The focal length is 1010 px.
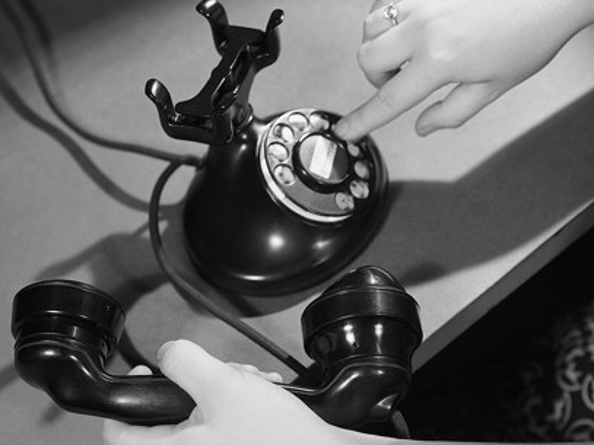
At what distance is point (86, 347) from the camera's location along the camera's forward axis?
63 cm

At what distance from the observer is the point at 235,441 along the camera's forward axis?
60 cm

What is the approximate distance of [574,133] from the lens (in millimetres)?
790

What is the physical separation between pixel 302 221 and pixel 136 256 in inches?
5.6

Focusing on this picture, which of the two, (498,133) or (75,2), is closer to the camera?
(498,133)

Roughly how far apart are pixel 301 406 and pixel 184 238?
200mm

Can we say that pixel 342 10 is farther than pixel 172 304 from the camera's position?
Yes

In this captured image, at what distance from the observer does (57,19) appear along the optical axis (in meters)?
0.94

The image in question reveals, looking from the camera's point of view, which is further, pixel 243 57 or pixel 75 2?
pixel 75 2

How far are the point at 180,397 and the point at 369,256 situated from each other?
0.19 meters

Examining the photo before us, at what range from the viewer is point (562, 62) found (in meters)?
0.84

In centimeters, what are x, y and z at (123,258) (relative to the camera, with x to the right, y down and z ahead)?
(-13, 3, 76)

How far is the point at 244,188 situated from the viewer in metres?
0.71

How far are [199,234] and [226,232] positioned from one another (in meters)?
0.03

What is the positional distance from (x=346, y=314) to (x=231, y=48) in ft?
0.64

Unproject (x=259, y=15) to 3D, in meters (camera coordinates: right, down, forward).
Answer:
(-0.03, -0.18, 0.90)

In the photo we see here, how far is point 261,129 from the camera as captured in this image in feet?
2.38

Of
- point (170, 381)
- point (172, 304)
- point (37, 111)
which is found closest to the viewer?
point (170, 381)

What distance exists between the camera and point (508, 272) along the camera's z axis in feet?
2.35

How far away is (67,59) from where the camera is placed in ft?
2.96

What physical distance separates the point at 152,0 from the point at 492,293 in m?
0.44

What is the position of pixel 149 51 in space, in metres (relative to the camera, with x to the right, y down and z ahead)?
(-0.13, -0.15, 0.90)

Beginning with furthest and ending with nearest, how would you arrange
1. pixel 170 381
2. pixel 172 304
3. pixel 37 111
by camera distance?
pixel 37 111 > pixel 172 304 > pixel 170 381
